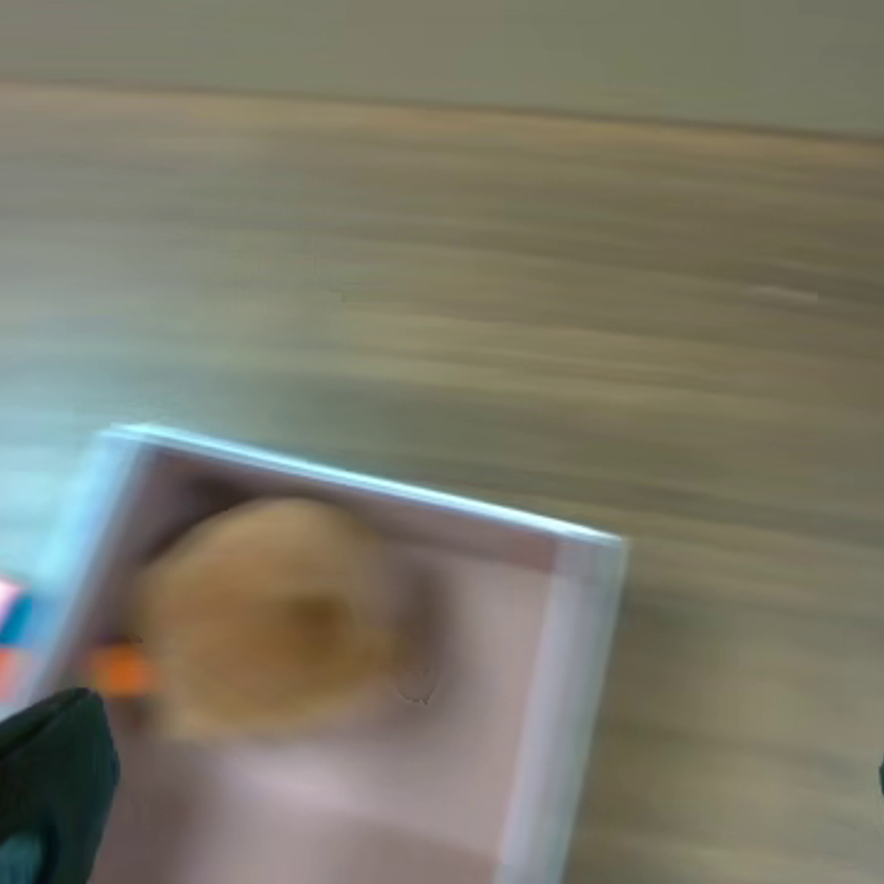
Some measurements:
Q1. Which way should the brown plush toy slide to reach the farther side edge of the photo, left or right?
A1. right

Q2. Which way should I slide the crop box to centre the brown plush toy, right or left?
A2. left

